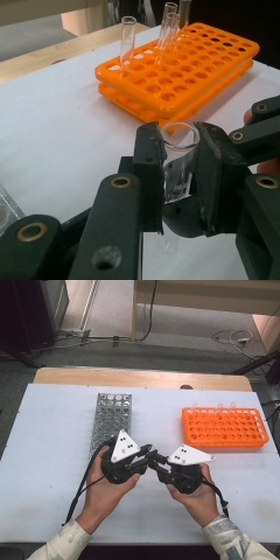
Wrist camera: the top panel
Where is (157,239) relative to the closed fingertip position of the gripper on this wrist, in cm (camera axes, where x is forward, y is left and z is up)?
(10.3, -0.1, -8.3)

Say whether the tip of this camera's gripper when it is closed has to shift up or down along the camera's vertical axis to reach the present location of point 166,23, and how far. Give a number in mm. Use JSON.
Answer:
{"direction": "up", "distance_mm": 146}

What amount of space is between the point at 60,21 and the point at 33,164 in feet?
8.072

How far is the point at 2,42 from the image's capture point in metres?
2.017

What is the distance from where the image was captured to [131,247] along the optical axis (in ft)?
0.171

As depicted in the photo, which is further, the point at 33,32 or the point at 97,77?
the point at 33,32

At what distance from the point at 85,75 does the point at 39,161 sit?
6.97 inches

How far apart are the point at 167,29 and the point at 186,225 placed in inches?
11.07

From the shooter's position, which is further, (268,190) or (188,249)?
(188,249)

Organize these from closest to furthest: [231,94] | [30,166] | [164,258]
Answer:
[164,258] → [30,166] → [231,94]

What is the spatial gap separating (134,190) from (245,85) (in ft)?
1.228

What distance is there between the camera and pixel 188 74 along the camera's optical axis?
1.036ft

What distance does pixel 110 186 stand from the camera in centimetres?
7.3

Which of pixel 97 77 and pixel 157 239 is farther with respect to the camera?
pixel 97 77

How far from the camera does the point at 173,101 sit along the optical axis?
0.283 meters

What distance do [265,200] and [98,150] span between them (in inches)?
9.21

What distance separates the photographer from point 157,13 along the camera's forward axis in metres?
1.411

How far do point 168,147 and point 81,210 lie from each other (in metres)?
0.164

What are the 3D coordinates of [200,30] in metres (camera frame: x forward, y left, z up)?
(0.417, -0.101, 0.182)

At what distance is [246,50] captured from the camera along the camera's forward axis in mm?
373

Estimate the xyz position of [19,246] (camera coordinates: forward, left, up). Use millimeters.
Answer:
(56, 26, -23)

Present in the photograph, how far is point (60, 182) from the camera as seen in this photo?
0.828ft

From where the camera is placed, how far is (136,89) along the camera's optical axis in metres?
0.288

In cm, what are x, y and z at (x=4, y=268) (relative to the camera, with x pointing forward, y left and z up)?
(5.1, 2.7, -2.6)

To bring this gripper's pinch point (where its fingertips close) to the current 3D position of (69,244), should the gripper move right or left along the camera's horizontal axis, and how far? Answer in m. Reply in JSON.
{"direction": "left", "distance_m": 0.034}

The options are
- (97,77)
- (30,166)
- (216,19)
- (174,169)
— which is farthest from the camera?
(216,19)

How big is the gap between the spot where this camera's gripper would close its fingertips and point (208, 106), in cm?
25.5
